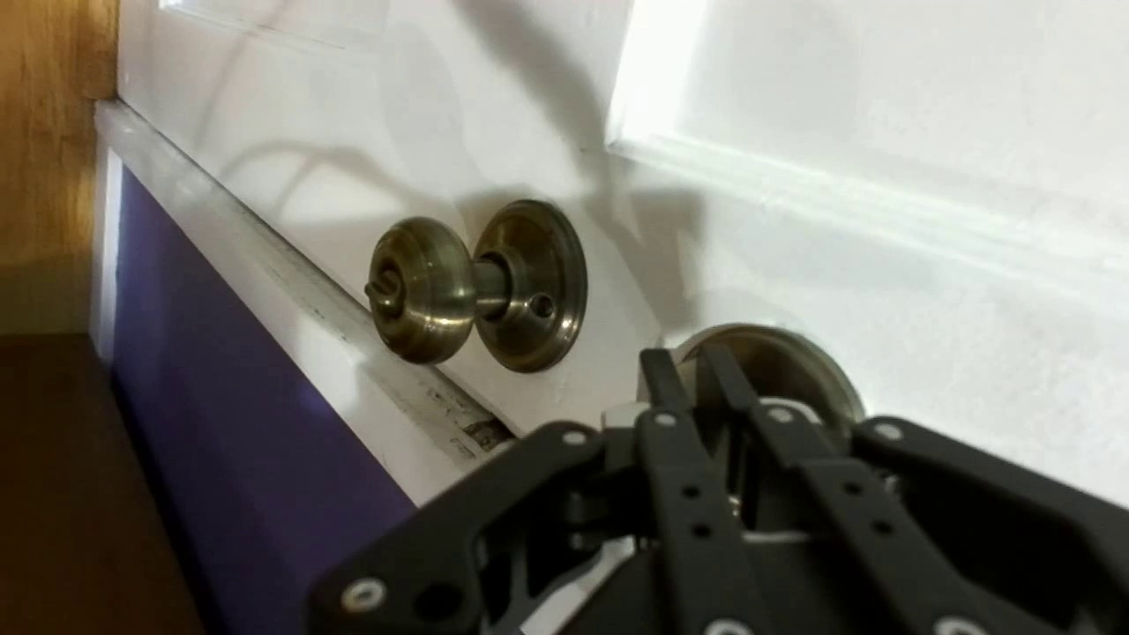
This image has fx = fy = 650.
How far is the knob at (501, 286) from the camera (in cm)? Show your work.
Physical size ≈ 7.6 cm
Edges: (366, 286), (586, 286)
Size in pixels = 586 - 366 = 220 px
Distance = focal length × physical size / size in pixels = 650 × 7.6 / 220 = 22.5 cm
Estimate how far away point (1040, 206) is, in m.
0.15
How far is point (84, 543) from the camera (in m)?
0.62
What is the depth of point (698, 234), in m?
0.20
